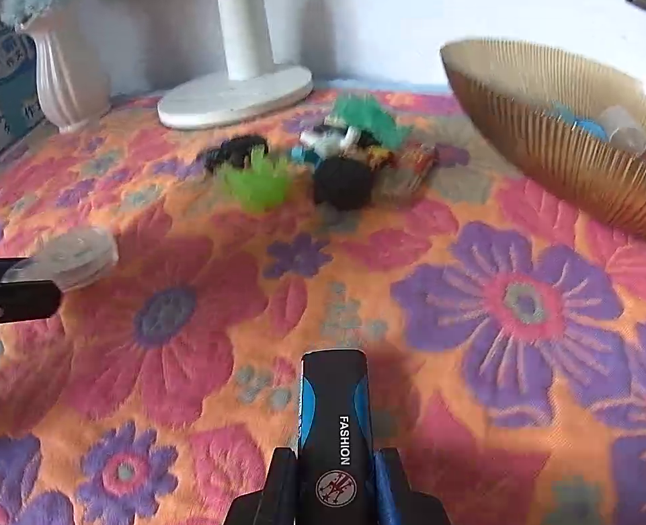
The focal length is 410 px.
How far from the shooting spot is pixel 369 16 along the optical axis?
41.0 cm

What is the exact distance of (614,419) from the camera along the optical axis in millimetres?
122

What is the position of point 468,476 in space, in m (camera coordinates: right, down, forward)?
(0.047, 0.066, 0.114)

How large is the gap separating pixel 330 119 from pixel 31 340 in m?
0.220

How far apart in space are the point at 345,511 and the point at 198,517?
0.051 meters

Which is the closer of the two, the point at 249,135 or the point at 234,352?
the point at 234,352

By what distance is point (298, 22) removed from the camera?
0.436 metres

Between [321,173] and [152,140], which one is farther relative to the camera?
[152,140]

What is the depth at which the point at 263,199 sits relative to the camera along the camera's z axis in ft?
0.764

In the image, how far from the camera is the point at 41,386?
15.1 centimetres

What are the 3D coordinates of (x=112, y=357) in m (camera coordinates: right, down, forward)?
(-0.093, 0.037, 0.162)

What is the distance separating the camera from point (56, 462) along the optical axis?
12.3 centimetres

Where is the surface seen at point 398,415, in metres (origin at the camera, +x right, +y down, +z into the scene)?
(0.026, 0.052, 0.133)

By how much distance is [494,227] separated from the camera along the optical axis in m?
0.213

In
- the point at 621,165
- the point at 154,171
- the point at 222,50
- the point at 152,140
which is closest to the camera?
the point at 621,165

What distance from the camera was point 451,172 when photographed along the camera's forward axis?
10.23 inches

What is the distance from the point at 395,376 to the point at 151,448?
94mm

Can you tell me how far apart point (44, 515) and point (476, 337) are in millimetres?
184

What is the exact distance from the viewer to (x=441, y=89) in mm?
388

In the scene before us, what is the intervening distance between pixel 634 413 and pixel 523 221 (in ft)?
0.410

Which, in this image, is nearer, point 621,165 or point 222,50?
point 621,165

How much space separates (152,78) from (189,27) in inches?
4.11

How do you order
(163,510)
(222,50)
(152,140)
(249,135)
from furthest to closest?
(222,50) > (152,140) > (249,135) > (163,510)
